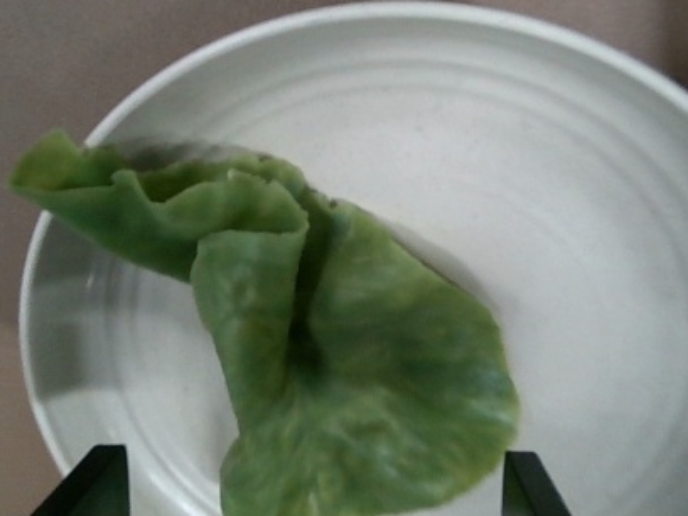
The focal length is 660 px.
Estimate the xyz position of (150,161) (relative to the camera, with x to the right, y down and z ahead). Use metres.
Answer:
(-0.045, -0.023, 0.154)

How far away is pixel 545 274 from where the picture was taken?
0.533 ft

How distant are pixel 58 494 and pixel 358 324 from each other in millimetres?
75

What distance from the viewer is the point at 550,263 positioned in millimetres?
161

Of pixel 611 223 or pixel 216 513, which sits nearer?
pixel 611 223

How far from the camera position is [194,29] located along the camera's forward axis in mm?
158

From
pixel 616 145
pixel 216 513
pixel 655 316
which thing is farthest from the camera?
pixel 216 513

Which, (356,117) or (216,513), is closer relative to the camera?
(356,117)

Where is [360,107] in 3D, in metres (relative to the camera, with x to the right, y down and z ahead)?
(0.004, -0.034, 0.148)

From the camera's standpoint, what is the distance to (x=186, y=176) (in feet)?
0.506

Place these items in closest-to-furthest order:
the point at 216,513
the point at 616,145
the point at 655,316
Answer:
the point at 616,145 → the point at 655,316 → the point at 216,513

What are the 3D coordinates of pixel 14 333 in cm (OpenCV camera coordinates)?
(-10.3, 2.3, 20.5)

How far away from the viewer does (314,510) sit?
18.5 cm

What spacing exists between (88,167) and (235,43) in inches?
1.76

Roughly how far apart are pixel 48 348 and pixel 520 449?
0.132 meters

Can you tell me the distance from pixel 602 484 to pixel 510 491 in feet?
0.185

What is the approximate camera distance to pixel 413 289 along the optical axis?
0.159m

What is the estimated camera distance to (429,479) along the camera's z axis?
178 millimetres

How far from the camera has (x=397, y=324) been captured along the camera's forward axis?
16.3cm

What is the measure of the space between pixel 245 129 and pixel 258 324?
4.6 cm

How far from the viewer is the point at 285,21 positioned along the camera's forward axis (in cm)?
12.6

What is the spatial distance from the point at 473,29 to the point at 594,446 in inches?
4.69

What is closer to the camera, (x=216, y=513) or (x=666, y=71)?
(x=666, y=71)
